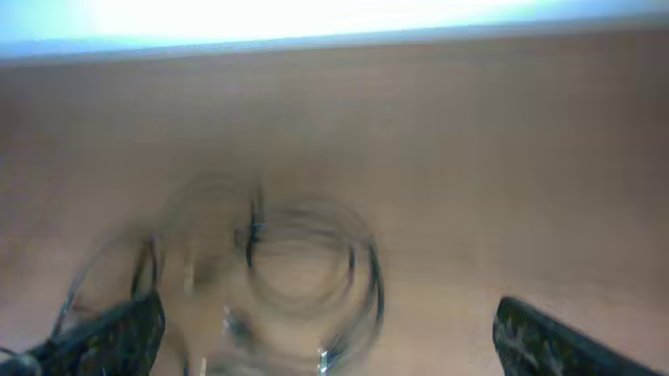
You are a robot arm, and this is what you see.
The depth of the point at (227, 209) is 466 millimetres.
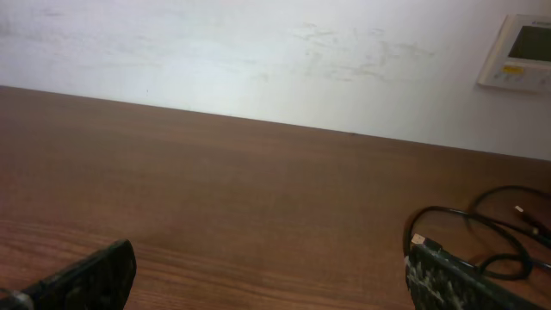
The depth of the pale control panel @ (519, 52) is 503 millimetres.
